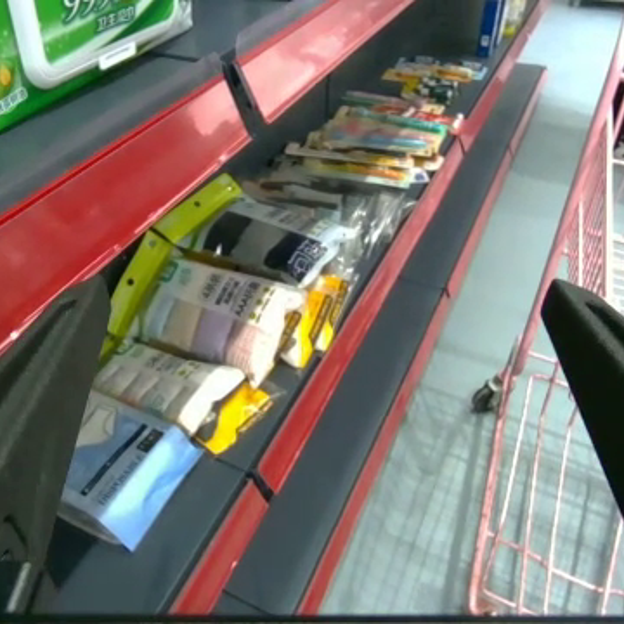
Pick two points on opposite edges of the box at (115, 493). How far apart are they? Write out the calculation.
True size ≈ 12.7 cm
Endpoints: (97, 536), (149, 415)
Apparent size = √((149 − 97)² + (536 − 415)²) = 132 px
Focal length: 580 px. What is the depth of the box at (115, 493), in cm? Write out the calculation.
Depth = focal length × true size ÷ apparent size = 580 × 12.7 ÷ 132 = 55.8 cm
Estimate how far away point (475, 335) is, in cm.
141.5
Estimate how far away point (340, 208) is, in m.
0.88
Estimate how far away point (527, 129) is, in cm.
215.1
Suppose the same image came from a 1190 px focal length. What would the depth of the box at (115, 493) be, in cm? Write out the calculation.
Depth = focal length × true size ÷ apparent size = 1190 × 12.7 ÷ 132 = 114.5 cm
